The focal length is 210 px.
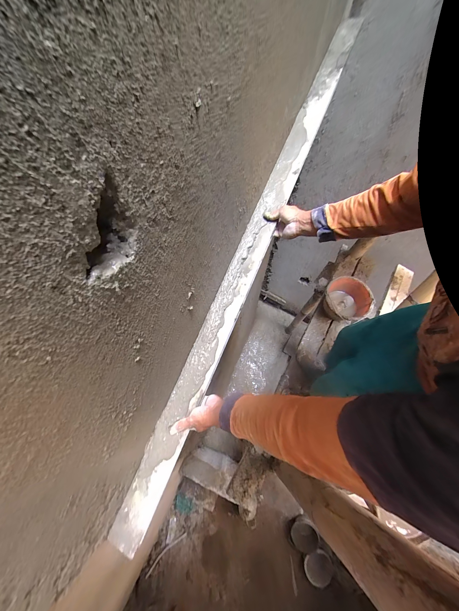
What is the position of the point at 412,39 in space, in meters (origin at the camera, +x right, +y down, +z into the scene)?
(0.743, -1.085, 0.872)

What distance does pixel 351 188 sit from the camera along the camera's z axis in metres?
1.339

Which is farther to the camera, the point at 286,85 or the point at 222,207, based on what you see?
the point at 286,85

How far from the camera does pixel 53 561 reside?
320mm

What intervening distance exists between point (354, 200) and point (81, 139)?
1.573 feet

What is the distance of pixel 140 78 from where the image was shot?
159 mm

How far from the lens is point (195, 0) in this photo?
0.178 meters

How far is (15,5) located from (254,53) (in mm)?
329

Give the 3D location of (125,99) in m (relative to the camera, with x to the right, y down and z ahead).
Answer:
(-0.075, -0.150, 0.155)

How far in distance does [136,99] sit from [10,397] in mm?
245

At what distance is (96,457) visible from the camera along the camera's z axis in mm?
319

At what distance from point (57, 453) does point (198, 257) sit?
0.319 metres

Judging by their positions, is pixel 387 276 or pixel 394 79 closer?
pixel 394 79

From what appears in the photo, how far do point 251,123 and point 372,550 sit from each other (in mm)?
720

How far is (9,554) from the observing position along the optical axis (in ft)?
0.739

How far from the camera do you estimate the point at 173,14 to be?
0.164 m

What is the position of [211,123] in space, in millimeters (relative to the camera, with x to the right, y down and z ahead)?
(-23, -228, 269)

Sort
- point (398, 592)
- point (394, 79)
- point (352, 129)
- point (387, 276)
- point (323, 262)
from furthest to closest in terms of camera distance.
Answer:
point (323, 262)
point (387, 276)
point (352, 129)
point (394, 79)
point (398, 592)

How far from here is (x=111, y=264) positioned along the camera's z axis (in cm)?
21.1

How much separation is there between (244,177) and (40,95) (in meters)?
0.397

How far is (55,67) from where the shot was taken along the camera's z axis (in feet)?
0.374

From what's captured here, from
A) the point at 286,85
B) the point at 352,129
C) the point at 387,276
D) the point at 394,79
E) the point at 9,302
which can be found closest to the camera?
the point at 9,302

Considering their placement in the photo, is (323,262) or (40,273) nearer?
(40,273)
